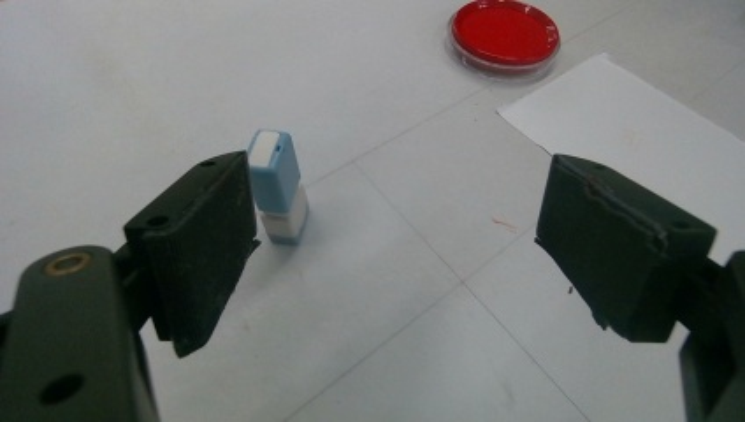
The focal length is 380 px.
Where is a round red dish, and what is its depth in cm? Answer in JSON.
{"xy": [503, 30], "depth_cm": 27.2}
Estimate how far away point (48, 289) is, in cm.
6.1
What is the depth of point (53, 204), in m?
0.199
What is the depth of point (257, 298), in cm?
17.7
